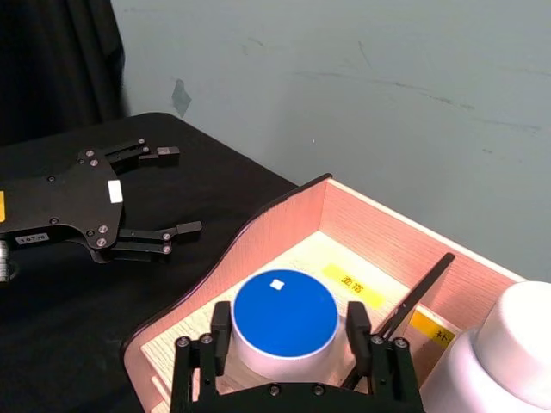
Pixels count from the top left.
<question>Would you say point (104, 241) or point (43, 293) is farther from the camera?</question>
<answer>Point (43, 293)</answer>
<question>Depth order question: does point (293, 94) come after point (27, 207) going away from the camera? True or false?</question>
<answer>True</answer>
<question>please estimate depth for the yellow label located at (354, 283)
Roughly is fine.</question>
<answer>26 cm</answer>
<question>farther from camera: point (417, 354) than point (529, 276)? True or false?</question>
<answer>False</answer>
